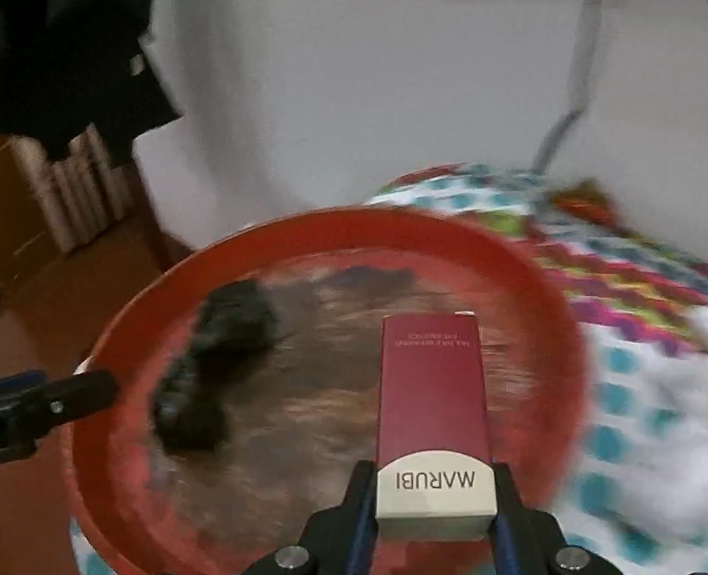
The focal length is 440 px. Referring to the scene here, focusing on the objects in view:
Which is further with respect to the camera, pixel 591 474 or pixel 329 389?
pixel 329 389

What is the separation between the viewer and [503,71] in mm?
405

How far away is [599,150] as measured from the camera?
0.365m

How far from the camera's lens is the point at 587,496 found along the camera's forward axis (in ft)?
0.568

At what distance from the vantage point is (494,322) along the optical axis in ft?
0.940

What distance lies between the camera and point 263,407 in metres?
0.260

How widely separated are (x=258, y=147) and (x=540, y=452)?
832 millimetres

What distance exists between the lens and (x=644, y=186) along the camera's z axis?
0.343 metres

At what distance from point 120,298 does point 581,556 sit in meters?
1.962

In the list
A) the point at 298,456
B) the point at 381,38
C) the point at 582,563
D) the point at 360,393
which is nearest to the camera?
the point at 582,563

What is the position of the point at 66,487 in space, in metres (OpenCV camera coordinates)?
(-0.163, 0.097, 0.184)

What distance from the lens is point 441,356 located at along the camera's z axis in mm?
120

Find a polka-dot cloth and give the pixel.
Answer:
(656, 571)

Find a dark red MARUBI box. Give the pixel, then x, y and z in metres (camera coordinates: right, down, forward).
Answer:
[433,405], at (0.020, 0.030, 0.108)

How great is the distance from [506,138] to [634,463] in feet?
1.210

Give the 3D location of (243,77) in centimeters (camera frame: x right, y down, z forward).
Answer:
(-23.2, -42.1, 79.0)

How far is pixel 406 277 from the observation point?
345mm

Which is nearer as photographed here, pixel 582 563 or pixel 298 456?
pixel 582 563

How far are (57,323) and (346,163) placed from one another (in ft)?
5.798

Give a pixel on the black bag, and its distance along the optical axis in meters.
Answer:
(210, 363), 0.266 meters
